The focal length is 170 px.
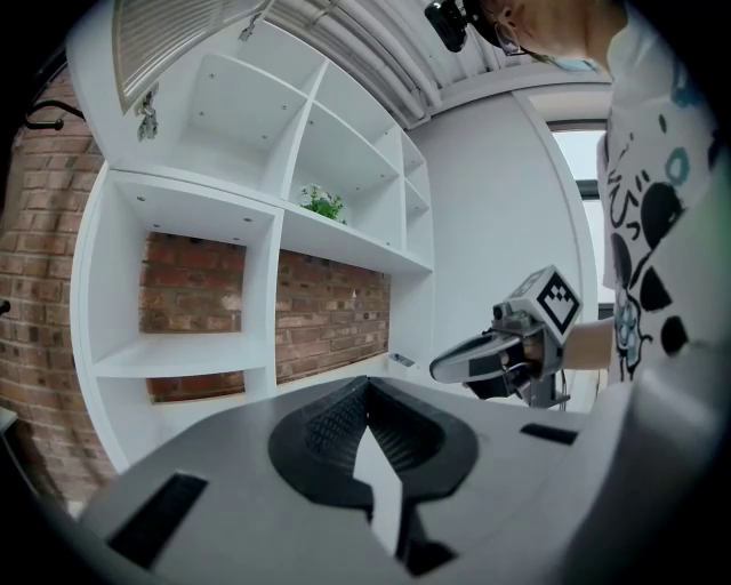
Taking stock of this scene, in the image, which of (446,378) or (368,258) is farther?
(368,258)

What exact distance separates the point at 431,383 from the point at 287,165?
88.7 centimetres

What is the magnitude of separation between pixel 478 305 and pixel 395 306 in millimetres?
498

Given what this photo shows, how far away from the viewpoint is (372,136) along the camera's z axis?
661 millimetres

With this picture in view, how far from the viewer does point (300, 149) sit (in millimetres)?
441

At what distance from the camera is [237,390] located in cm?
42.3

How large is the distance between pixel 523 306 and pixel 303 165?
0.706 metres

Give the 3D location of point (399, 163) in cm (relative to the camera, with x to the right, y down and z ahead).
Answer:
(14.0, -50.8, 58.5)

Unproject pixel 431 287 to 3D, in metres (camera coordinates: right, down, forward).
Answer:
(0.320, -0.021, 0.789)

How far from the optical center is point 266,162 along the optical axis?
38.3cm

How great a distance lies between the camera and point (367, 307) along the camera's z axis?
89.3cm

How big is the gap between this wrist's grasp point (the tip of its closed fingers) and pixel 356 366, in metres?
0.667

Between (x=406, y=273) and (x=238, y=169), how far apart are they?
32.00 inches

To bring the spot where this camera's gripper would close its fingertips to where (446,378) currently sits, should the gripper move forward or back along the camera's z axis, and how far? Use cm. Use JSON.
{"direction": "forward", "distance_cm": 6.0}

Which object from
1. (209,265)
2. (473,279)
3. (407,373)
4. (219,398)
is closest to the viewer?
(219,398)

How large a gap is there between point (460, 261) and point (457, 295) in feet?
0.706

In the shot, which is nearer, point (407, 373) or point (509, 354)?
point (509, 354)

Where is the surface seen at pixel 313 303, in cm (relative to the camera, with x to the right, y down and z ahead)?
(-19.5, 4.5, 65.1)

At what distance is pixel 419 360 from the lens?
79.8 centimetres

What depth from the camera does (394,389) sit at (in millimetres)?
87

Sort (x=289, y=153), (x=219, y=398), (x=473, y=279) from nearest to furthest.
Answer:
1. (x=289, y=153)
2. (x=219, y=398)
3. (x=473, y=279)

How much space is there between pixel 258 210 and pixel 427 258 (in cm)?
73.1

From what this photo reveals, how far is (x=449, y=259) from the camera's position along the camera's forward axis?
3.381 feet

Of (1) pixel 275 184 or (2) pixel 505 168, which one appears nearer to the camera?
(1) pixel 275 184

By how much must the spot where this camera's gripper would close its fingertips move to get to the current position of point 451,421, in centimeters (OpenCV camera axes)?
(2.3, -0.7, -6.1)

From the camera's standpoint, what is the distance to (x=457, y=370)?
0.536 feet

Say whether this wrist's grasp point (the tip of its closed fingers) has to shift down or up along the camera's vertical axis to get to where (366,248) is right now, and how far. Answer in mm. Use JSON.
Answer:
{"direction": "up", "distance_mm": 179}
